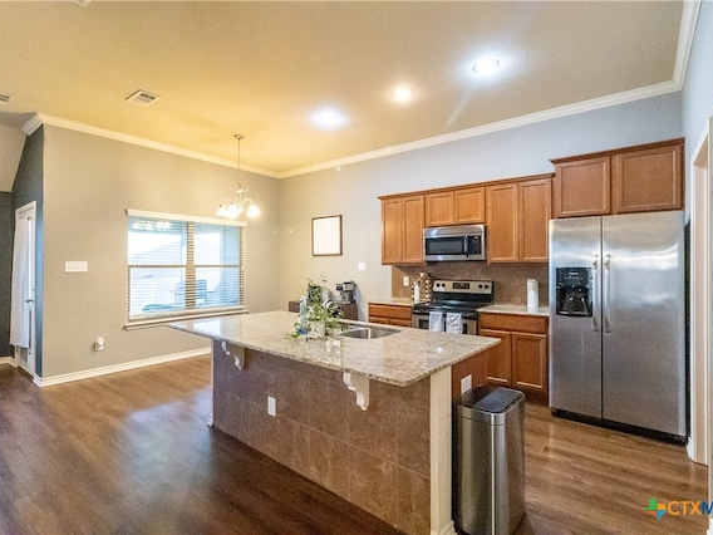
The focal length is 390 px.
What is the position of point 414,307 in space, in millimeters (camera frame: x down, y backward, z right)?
(446, -4379, 657)

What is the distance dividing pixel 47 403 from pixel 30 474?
1523 millimetres

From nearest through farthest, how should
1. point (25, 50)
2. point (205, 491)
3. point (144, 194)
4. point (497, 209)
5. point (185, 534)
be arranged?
point (185, 534) < point (205, 491) < point (25, 50) < point (497, 209) < point (144, 194)

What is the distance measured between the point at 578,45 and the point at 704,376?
2.37 meters

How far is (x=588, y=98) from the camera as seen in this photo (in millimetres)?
3750

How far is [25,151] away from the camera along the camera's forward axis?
4664 mm

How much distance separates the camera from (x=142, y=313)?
5048 mm

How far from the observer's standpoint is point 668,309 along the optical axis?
291 cm

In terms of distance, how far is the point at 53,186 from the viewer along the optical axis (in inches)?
167

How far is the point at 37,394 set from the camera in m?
3.93

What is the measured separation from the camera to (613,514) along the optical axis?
207 cm

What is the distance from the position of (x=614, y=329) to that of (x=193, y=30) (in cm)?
383

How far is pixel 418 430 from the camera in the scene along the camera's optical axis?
1880 millimetres

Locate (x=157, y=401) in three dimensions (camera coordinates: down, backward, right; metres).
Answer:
(1.30, -3.75, -1.94)

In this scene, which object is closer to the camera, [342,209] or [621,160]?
[621,160]

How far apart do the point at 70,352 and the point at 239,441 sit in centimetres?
282

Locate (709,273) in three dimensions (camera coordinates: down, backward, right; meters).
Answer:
(0.03, -1.99, 1.79)

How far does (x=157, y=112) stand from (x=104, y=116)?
63 cm

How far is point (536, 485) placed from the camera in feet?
7.68

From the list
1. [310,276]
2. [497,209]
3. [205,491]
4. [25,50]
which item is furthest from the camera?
[310,276]

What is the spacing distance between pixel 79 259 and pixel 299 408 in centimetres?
361

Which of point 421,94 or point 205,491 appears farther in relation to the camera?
point 421,94

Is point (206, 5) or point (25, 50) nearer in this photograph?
point (206, 5)
